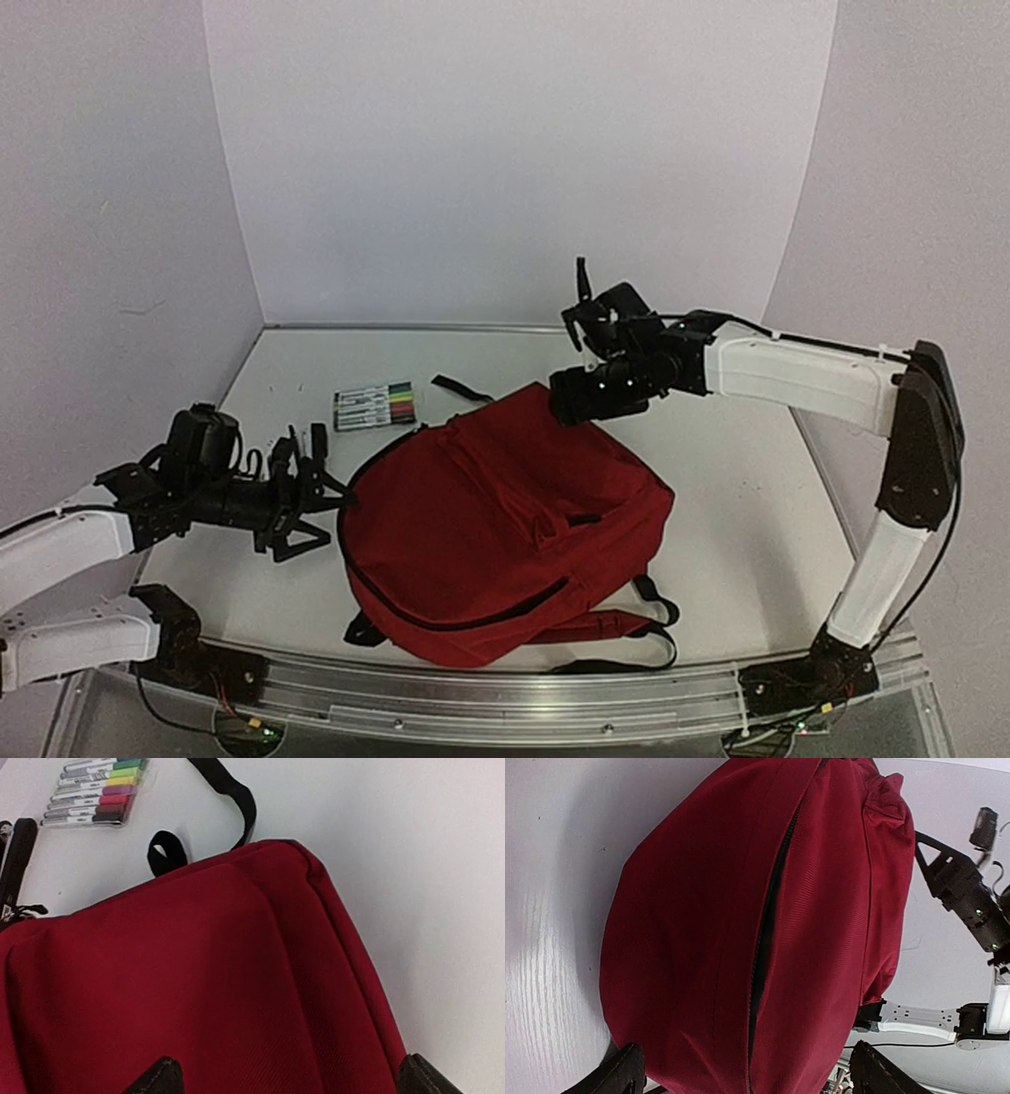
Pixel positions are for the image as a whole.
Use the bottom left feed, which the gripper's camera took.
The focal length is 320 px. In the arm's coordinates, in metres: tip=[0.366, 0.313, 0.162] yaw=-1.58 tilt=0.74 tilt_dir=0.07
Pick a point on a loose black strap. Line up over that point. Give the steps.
Loose black strap: pixel (225, 788)
Where the gripper would land: (311, 1028)
Gap right in the picture ≈ -0.083 m
Gap up in the picture ≈ 0.229 m
Picture right, in the arm's axes = (cos(yaw), sin(yaw)) = (cos(-1.58), sin(-1.58)) = (-0.009, -1.000)
Picture up, in the arm's axes = (-sin(yaw), cos(yaw)) = (1.000, -0.009)
Move = gap right × picture right + gap up × picture up = -0.083 × (-0.009, -1.000) + 0.229 × (1.000, -0.009) = (0.230, 0.081) m
New position = tip + move = (0.366, 0.313) + (0.230, 0.081) = (0.596, 0.394) m
Distance to move = √(0.230² + 0.081²) = 0.244 m
Lined up before the move (within 0.02 m)? 0.244 ≥ 0.02, so no
